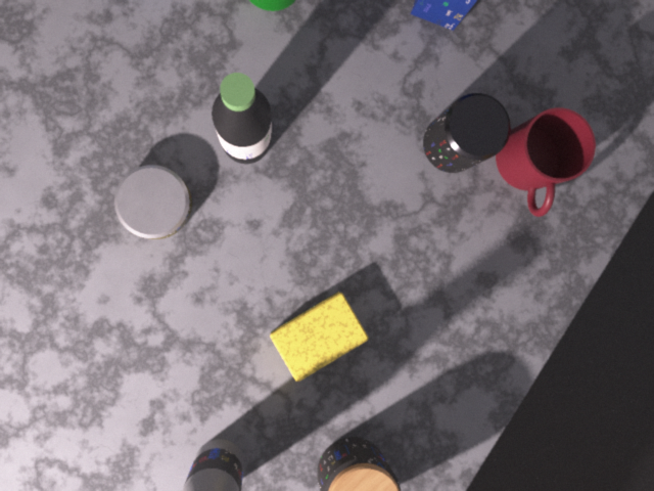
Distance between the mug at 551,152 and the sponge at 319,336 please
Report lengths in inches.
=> 14.7
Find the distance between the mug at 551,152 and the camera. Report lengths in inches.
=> 33.0
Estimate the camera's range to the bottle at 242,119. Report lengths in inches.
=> 24.6
